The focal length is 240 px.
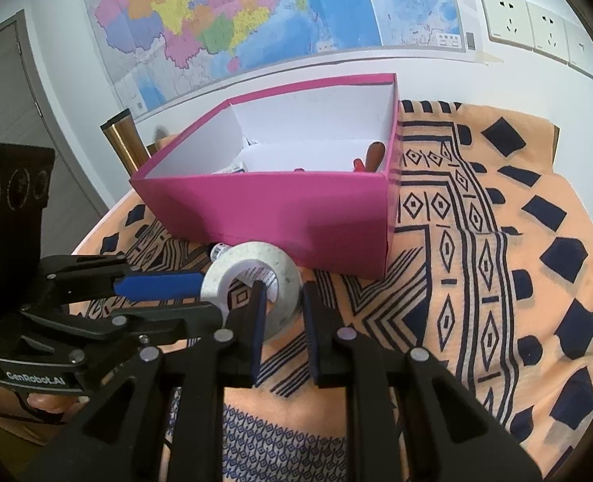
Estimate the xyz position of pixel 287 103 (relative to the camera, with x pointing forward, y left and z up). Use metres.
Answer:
(0.337, 0.012, 0.216)

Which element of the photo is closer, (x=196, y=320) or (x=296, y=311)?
(x=196, y=320)

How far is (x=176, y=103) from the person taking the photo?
0.477 metres

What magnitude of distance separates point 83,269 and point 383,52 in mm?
429

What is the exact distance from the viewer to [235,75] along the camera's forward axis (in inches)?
14.86

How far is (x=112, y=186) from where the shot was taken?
1.031m

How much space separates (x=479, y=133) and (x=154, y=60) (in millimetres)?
688

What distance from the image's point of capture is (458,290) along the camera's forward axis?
160mm

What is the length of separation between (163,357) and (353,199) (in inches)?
4.84

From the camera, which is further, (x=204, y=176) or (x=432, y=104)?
(x=432, y=104)

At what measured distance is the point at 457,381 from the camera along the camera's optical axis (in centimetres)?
5.2

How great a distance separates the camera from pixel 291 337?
7.03 inches

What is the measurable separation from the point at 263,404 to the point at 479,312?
0.173 m

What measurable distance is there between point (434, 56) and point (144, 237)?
0.527 m

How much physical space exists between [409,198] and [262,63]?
1.113ft

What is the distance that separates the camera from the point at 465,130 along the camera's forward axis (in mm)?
263

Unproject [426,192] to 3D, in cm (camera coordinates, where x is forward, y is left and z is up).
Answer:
(24.5, -14.9, 5.3)

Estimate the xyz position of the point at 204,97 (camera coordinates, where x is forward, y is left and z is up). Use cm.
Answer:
(44.3, 20.2, 31.8)

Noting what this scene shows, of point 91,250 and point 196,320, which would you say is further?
point 91,250

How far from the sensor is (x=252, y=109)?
0.368 m

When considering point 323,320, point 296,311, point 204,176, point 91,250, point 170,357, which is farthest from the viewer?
point 91,250

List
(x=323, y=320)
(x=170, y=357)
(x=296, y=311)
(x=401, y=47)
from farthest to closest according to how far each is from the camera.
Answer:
1. (x=401, y=47)
2. (x=296, y=311)
3. (x=323, y=320)
4. (x=170, y=357)

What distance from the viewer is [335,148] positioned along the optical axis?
0.342m
